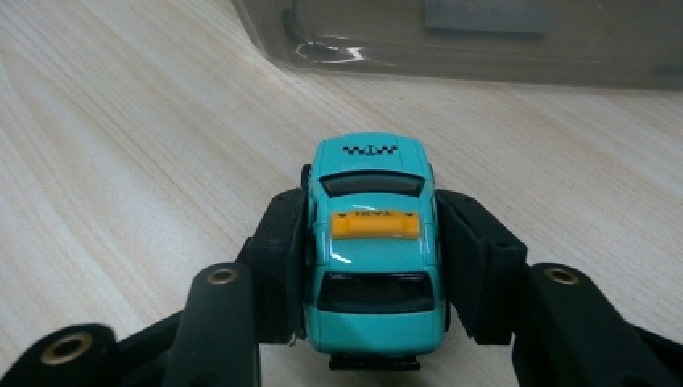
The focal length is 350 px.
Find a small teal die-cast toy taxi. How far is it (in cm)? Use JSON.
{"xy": [376, 307], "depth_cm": 7.4}
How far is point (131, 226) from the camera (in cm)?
12.2
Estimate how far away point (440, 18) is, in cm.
14.9
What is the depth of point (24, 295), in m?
0.115
